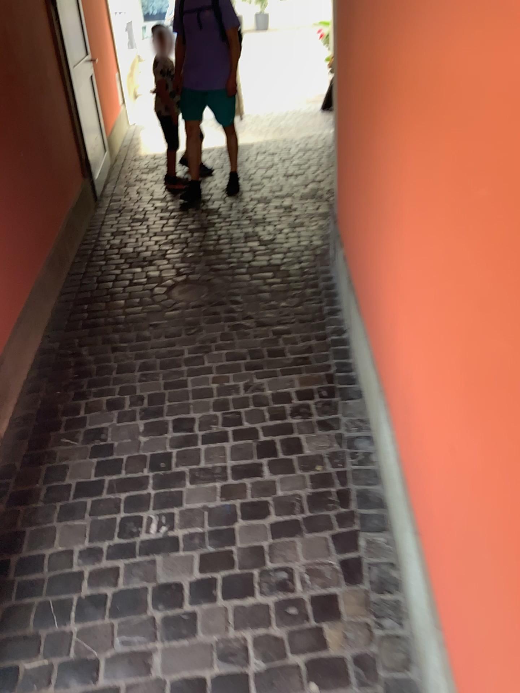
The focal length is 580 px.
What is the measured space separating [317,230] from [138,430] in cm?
232

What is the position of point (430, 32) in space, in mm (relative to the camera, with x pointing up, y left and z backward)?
(601, -337, -1134)

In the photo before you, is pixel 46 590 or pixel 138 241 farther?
pixel 138 241

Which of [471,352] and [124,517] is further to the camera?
[124,517]

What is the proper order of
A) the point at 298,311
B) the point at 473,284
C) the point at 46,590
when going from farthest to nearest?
1. the point at 298,311
2. the point at 46,590
3. the point at 473,284

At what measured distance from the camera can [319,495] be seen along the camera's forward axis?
6.27 feet

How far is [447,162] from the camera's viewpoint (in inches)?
41.6

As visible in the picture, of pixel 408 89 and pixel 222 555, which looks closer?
pixel 408 89

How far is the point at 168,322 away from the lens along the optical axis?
2.97m

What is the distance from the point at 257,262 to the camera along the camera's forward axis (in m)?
3.59

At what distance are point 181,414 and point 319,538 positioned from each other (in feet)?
2.65

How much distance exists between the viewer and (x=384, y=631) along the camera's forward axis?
1487 millimetres

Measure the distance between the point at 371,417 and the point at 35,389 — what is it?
144cm

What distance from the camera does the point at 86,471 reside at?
206 centimetres

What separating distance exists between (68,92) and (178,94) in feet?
2.86

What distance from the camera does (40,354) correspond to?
276 cm

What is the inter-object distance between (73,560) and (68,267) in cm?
225

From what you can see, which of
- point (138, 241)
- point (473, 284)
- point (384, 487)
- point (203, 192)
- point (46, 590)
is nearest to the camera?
point (473, 284)

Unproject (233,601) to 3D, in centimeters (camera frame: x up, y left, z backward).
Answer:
(-72, 7, -159)

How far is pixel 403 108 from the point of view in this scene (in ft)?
4.67

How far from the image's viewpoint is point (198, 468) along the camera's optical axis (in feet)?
6.74

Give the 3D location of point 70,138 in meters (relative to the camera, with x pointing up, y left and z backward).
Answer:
(1.47, 1.38, -4.24)

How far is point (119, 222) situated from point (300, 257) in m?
1.58
